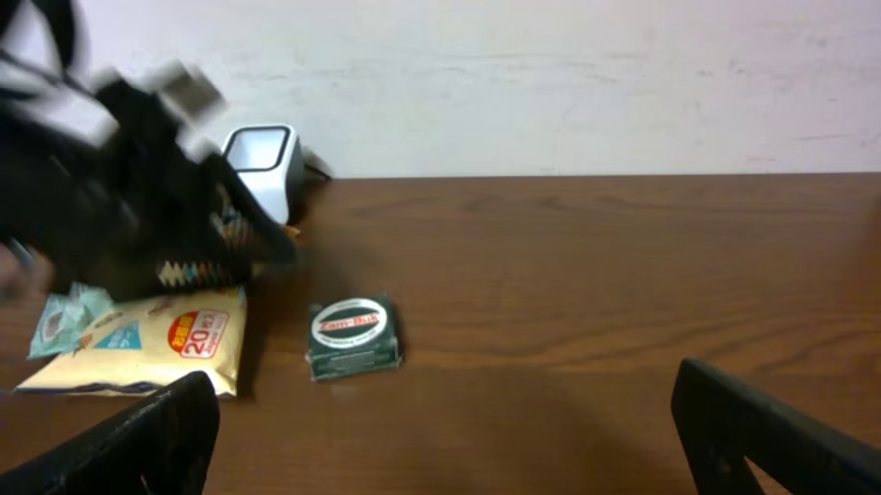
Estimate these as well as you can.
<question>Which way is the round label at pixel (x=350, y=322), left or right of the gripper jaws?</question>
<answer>Left, no doubt.</answer>
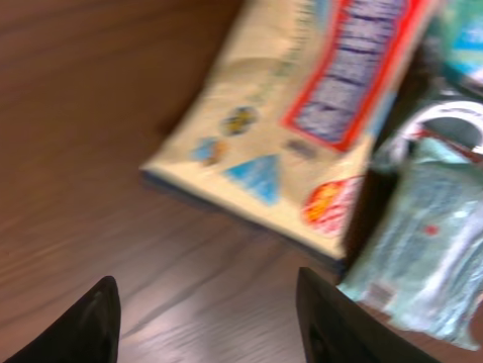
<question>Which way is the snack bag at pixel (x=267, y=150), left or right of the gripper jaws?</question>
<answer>Right, no doubt.</answer>
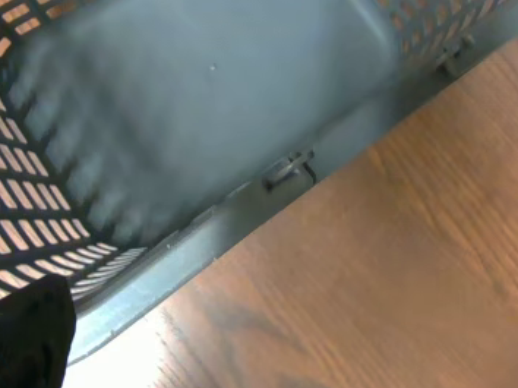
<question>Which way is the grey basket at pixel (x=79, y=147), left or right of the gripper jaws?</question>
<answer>Left, no doubt.</answer>
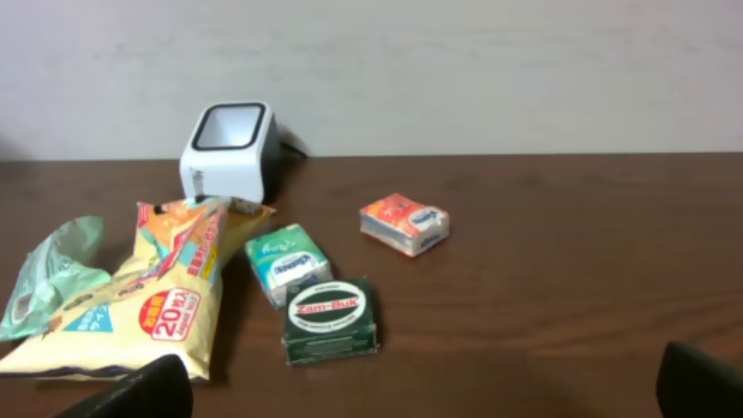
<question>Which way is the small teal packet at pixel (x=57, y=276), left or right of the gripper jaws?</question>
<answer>Left, no doubt.</answer>
